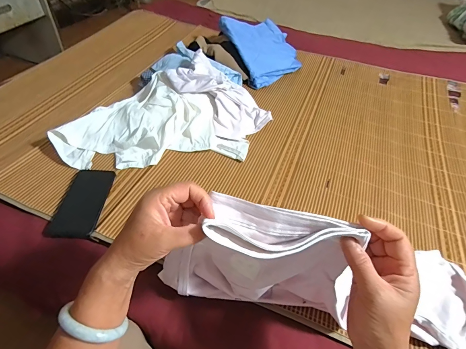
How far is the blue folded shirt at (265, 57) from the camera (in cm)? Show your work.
Edges: (224, 16), (262, 87)
Real size parallel to the image plane: about 29.1 cm
Size in pixels = sqrt((262 - 224)^2 + (87 - 16)^2) = 81 px
Focal length: about 280 px
Distance = focal length * real size / size in pixels = 280 * 29.1 / 81 = 100.6 cm
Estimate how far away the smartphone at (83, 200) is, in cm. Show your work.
Edges: (103, 170), (63, 237)
Real size parallel to the image plane: about 15.3 cm
Size in pixels = sqrt((103 - 63)^2 + (237 - 170)^2) = 78 px
Distance = focal length * real size / size in pixels = 280 * 15.3 / 78 = 54.9 cm
